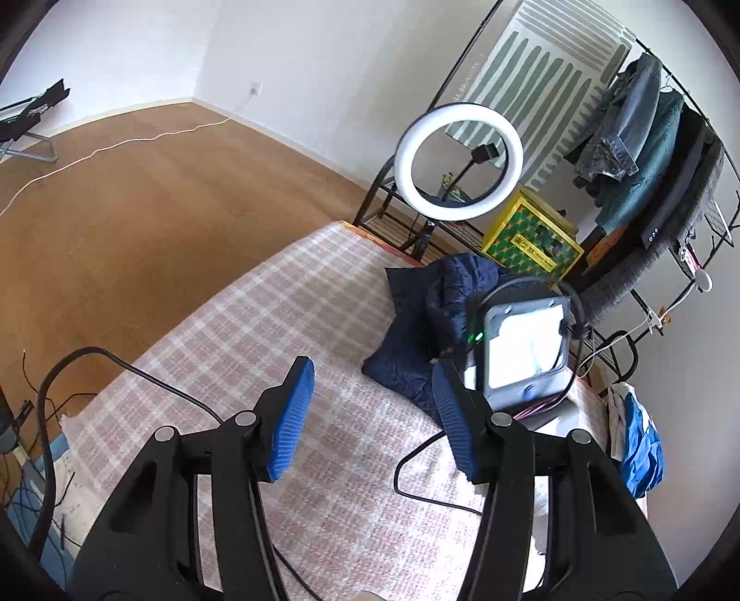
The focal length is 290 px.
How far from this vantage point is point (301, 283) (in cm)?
42.8

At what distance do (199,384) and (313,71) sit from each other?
68.11 inches

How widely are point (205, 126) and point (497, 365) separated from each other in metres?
1.982

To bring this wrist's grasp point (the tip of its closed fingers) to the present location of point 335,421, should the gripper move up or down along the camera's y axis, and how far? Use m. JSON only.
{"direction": "down", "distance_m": 0.107}

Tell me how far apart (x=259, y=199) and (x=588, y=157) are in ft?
4.054

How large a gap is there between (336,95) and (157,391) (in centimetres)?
163.4

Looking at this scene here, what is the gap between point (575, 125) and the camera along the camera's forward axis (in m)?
0.680

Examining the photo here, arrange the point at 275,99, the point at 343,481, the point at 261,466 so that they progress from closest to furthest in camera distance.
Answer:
1. the point at 261,466
2. the point at 343,481
3. the point at 275,99

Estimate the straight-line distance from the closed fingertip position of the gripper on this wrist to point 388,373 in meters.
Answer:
0.220

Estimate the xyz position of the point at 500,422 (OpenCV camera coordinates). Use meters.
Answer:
(0.033, 0.033, 0.062)

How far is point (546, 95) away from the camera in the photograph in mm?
674

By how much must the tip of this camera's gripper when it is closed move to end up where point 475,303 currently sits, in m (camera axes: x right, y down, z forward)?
(0.068, -0.028, 0.046)

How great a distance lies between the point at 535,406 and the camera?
0.159 metres

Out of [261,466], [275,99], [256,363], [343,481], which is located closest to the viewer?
[261,466]

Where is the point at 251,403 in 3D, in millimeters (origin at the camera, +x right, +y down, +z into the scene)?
(-127, 119, 269)

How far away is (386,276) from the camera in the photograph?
0.495m

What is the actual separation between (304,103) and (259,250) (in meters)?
1.122

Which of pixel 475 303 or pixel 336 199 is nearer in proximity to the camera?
pixel 475 303

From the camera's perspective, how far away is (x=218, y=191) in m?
0.992

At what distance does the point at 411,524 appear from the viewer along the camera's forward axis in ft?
0.734

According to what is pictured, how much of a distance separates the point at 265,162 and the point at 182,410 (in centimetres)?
139.1

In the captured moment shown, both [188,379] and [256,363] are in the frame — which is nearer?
[188,379]

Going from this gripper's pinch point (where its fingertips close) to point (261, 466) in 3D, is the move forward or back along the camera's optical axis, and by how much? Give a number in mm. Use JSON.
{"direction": "back", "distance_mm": 72}

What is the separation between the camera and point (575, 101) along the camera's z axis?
2.063ft

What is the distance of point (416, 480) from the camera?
0.266 metres

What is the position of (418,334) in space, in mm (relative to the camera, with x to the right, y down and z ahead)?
(66, 57, 387)
